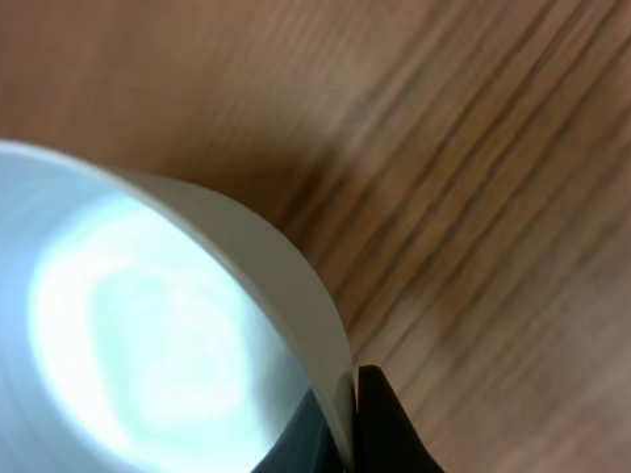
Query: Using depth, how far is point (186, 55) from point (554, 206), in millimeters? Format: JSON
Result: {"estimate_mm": 132}
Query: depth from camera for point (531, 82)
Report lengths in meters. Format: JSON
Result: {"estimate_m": 0.125}
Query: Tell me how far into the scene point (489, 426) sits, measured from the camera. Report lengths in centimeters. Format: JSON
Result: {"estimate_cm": 15.4}
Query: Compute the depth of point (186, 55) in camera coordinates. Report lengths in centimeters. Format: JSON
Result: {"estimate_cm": 14.8}
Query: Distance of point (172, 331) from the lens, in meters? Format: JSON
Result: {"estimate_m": 0.147}
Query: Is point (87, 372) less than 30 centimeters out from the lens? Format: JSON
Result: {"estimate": true}
